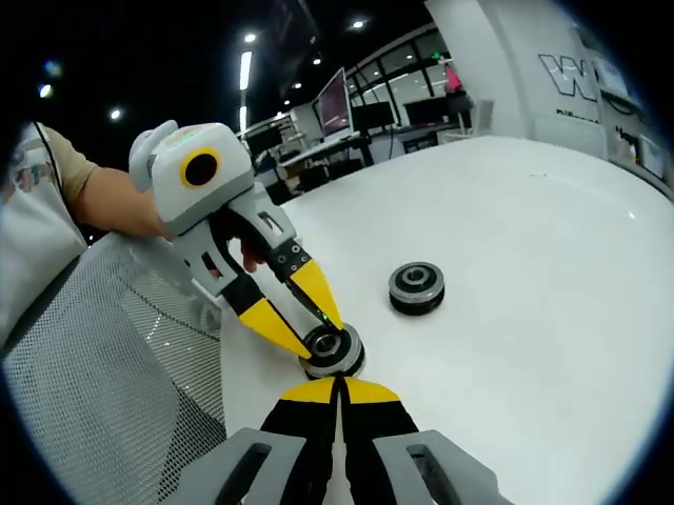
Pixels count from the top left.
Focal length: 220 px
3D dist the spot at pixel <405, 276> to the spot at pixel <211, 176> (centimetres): 15.8
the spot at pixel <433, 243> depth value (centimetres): 22.0
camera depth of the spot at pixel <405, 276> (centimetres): 16.2
